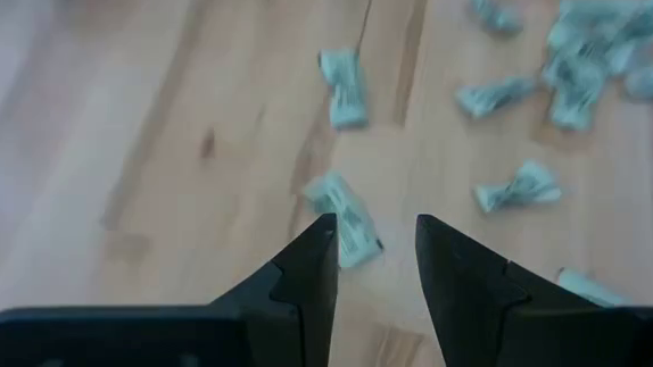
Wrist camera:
[request] Is the green-white packet located at column 339, row 65 on the gripper's line, within 0.01 m?
[reply] no
[request] What's the spacing between the jaw tips and the pale green packet located at column 330, row 194? No need to be exact.
[reply] ~0.13 m
[request] After going 0.1 m forward, am I still short of the green-white packet located at column 339, row 65?
[reply] yes
